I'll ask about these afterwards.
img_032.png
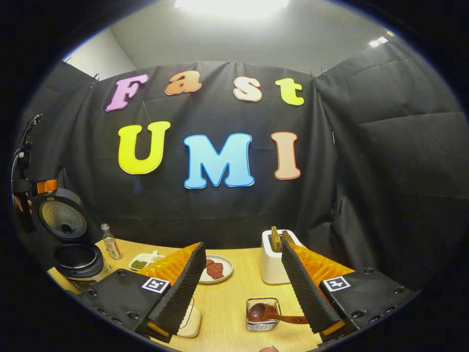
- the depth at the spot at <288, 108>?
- 91.7 cm
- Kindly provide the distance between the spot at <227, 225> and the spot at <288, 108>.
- 91.5 cm
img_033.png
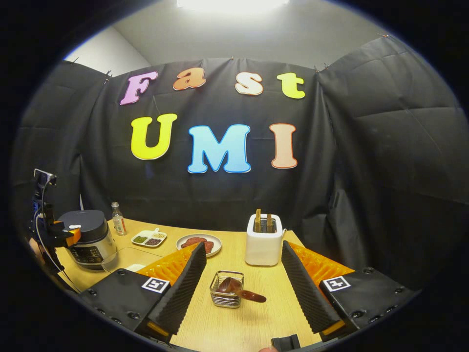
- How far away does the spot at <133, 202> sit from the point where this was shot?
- 87.2 cm
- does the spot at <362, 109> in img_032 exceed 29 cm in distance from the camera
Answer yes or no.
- Yes
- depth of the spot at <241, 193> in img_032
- 82.9 cm
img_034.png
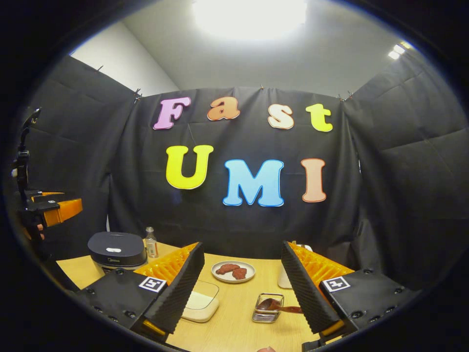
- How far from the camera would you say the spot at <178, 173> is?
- 98.9 cm
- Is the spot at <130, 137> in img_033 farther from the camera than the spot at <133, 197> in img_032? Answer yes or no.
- Yes
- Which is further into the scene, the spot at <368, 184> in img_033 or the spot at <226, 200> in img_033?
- The spot at <226, 200> in img_033
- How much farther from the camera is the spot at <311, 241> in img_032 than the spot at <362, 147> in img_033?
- 25.2 cm
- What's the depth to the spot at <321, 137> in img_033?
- 88.5 cm
